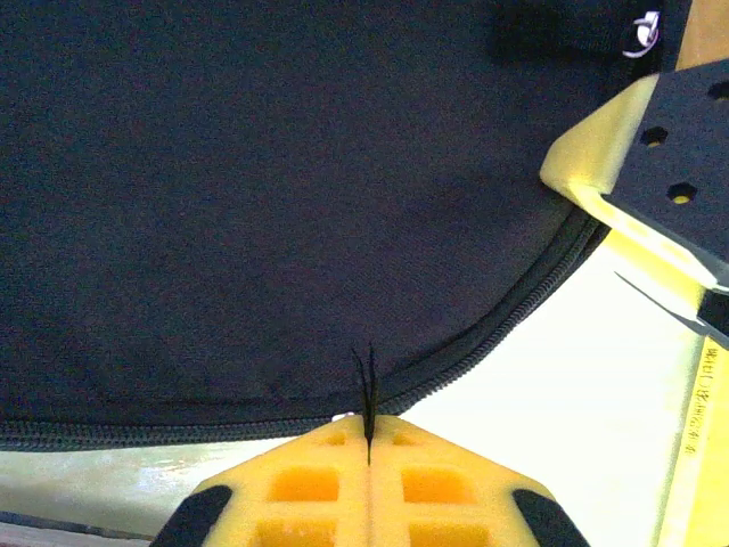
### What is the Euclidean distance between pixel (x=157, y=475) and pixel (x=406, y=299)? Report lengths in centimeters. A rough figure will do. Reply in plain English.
Looks like 13 cm.

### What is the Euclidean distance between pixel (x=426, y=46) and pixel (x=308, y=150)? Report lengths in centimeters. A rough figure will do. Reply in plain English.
Looks like 6 cm.

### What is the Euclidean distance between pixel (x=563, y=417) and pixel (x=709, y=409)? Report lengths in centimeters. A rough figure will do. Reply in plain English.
Looks like 8 cm.

